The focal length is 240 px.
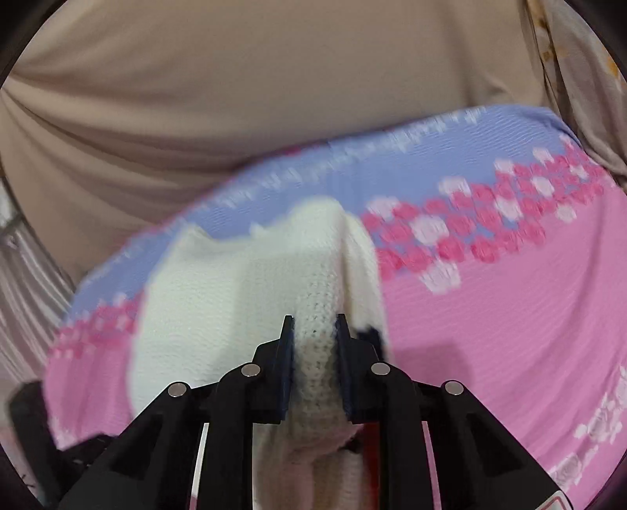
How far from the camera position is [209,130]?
13.02 inches

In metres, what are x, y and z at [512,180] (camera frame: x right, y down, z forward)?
(0.248, -0.099, 0.215)

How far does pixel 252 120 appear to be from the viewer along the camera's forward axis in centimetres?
32.9

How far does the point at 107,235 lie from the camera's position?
0.499m

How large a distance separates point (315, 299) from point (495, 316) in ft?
0.478

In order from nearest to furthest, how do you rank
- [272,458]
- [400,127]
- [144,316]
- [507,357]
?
1. [272,458]
2. [507,357]
3. [144,316]
4. [400,127]

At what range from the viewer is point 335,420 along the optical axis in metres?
0.088

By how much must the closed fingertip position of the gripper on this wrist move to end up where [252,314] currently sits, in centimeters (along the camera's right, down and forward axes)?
(-4.1, -0.1, 2.7)

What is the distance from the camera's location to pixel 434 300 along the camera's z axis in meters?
0.178

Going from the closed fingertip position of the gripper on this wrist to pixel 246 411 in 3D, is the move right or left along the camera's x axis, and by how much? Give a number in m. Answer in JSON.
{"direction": "left", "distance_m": 0.021}

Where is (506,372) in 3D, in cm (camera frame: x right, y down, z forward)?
(13.9, 8.0, 12.0)

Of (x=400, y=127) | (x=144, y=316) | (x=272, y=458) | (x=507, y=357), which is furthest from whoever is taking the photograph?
(x=400, y=127)

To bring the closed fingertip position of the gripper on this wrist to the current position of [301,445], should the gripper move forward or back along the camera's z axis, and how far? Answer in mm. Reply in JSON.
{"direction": "back", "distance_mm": 42}

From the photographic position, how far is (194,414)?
0.063m

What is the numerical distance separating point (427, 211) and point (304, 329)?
198 mm

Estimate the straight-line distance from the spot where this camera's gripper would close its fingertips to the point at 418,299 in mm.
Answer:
101

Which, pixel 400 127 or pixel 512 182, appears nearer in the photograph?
pixel 512 182

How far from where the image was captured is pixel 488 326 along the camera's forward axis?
0.146 metres

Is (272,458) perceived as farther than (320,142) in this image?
No

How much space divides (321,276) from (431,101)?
386 mm

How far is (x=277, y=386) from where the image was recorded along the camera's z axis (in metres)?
0.075

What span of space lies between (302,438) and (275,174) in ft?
1.257

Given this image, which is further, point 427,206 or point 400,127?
point 400,127

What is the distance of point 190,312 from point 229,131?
0.993 feet

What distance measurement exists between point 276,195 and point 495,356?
0.338 m

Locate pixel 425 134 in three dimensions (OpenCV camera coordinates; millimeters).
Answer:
(179, -200, 320)

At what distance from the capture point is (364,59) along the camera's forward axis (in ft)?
0.877
